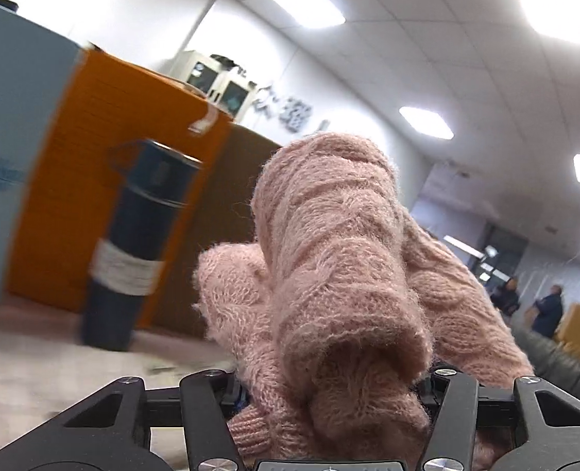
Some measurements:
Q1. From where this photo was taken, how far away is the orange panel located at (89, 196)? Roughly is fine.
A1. About 15 in

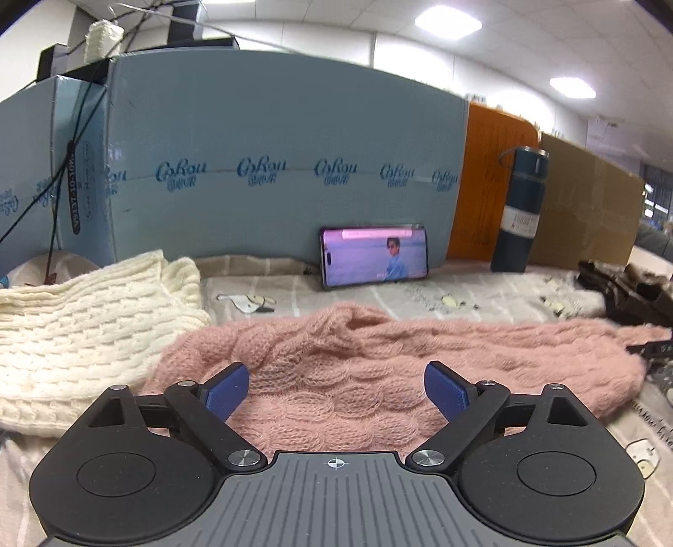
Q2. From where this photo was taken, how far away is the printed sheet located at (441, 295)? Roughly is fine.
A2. About 15 in

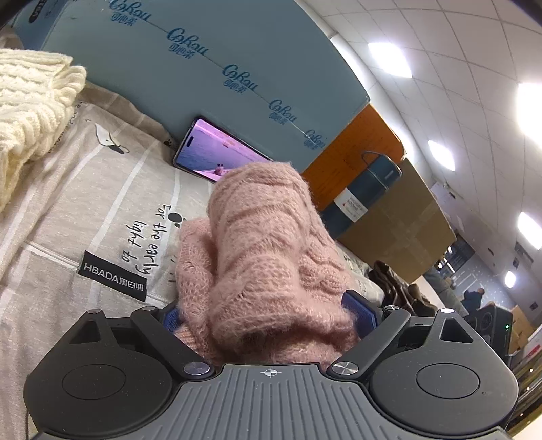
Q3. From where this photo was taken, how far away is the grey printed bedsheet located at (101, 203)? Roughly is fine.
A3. About 6 in

